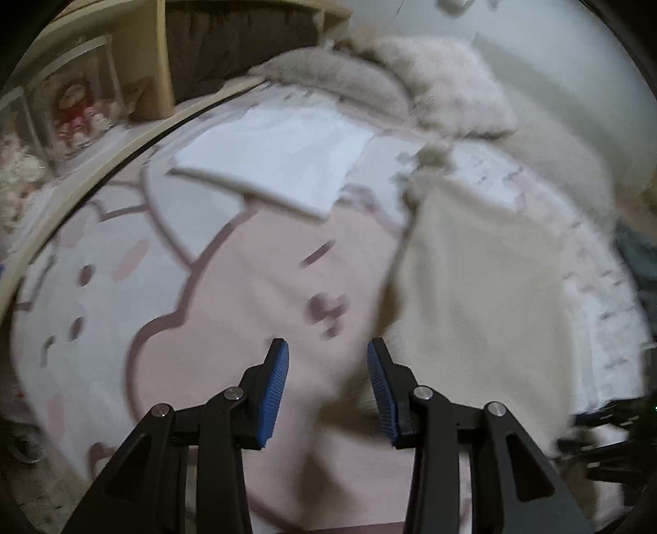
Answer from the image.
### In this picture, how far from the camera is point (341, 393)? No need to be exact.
15 centimetres

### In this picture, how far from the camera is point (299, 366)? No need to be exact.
16 centimetres

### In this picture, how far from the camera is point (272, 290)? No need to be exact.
19 centimetres

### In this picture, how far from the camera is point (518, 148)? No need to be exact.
52 centimetres

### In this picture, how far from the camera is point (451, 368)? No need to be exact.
17 centimetres

